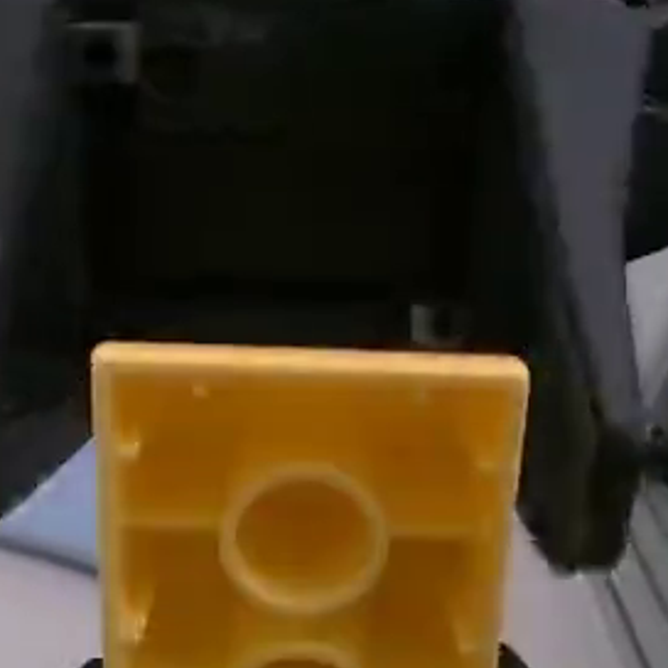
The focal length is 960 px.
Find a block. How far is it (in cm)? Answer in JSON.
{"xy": [303, 615], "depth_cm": 7.7}
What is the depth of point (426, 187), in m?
0.15
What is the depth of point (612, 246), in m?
0.10
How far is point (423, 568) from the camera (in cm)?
7.6
